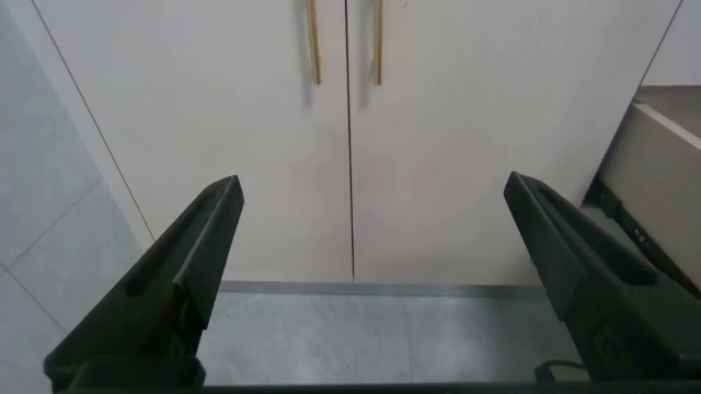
What distance is pixel (x=283, y=15) from the camera at? Report lengths in cm. A rough figure will do.
42 cm
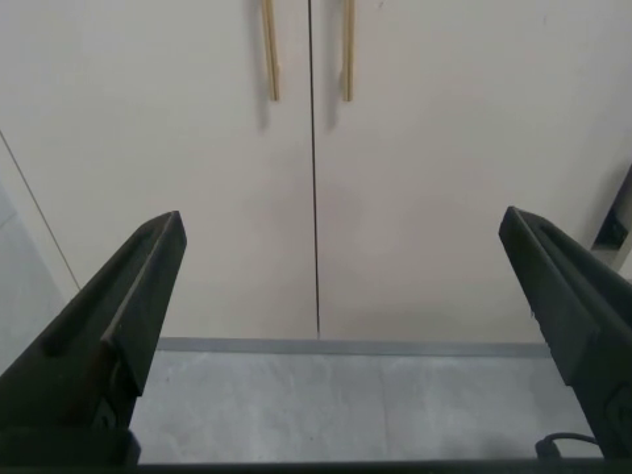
What distance is pixel (x=142, y=166) from the camera at? Report lengths in cm. A rough figure will do.
53 cm
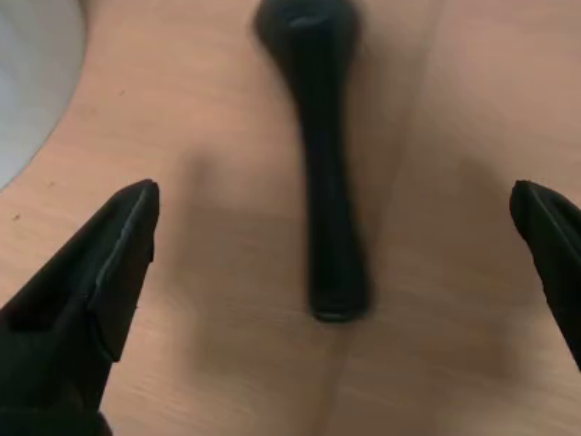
What distance is pixel (x=505, y=129) from the camera at? Report lengths in cm. A rough figure will do.
18 cm
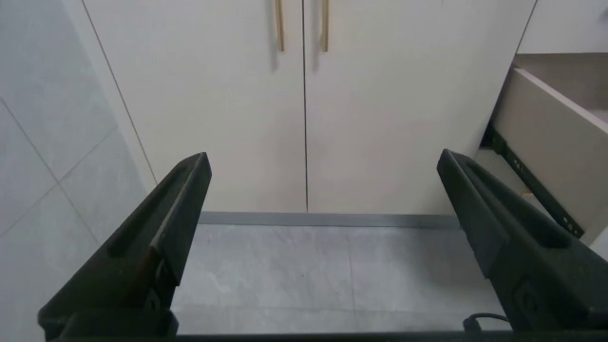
What distance is pixel (x=264, y=171) from the camera at? Report lengths in cm. A rough figure will do.
74 cm
